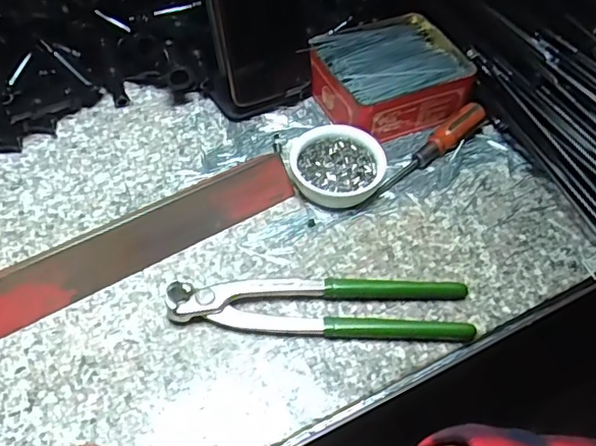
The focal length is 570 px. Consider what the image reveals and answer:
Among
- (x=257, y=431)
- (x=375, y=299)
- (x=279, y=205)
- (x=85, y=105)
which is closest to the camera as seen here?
(x=257, y=431)

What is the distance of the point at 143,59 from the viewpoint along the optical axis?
1.652 ft

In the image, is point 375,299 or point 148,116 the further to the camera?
point 148,116

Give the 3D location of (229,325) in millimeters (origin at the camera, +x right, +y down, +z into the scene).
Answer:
(-45, 67, 371)

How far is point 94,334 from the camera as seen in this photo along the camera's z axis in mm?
366

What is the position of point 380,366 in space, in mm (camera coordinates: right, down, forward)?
(53, 91, 362)

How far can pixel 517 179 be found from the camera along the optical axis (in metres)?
0.473

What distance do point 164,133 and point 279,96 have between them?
0.104 meters

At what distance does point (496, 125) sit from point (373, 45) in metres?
0.131

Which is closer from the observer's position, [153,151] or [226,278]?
[226,278]

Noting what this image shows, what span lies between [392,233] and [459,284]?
65mm

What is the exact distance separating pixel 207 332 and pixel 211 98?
0.235 m

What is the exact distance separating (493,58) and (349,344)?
283 millimetres

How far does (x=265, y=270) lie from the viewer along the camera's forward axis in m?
0.403

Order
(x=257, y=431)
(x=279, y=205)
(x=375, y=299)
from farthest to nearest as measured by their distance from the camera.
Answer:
(x=279, y=205) → (x=375, y=299) → (x=257, y=431)

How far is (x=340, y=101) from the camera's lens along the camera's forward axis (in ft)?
1.548

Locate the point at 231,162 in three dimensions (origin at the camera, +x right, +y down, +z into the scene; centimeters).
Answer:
(-5.4, -5.0, 46.6)

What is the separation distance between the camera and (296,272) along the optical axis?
40.4cm

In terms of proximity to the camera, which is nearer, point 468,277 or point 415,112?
point 468,277

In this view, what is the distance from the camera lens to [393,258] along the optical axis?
41.6cm

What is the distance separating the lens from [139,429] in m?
0.330

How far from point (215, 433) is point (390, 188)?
231mm

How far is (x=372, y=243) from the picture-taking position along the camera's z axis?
16.68 inches
